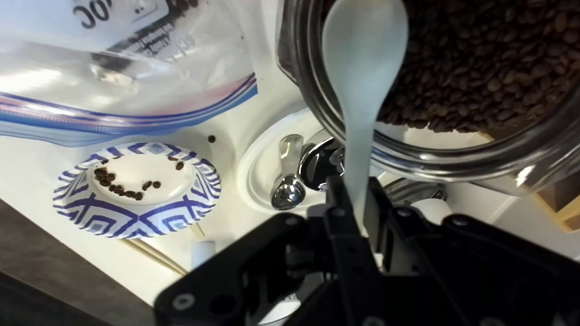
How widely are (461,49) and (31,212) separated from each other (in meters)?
0.418

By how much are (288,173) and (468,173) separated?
0.254 meters

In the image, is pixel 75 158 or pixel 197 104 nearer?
pixel 197 104

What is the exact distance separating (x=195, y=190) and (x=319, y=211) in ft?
0.876

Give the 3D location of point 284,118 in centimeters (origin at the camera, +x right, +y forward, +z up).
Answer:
(-0.8, 33.1, 4.6)

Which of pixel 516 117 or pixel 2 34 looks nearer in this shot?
pixel 2 34

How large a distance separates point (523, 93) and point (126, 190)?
36.9cm

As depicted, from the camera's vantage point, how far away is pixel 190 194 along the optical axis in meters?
0.382

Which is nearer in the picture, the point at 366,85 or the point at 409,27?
the point at 366,85

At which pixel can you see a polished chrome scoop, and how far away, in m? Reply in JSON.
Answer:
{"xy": [288, 192], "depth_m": 0.437}

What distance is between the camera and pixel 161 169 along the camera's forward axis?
354 millimetres

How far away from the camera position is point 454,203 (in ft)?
1.850

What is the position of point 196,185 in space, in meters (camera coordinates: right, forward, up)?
(-0.108, 0.374, -0.024)

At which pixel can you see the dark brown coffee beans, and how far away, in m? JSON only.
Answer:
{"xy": [489, 68], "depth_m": 0.207}

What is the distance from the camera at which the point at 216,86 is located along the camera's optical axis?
233mm

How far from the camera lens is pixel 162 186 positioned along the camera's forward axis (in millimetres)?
374

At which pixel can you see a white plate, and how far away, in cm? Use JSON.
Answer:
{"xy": [251, 180], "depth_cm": 40.6}

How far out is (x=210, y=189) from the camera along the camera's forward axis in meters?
0.355

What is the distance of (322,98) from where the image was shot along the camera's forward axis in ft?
0.579

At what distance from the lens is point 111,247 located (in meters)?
0.441
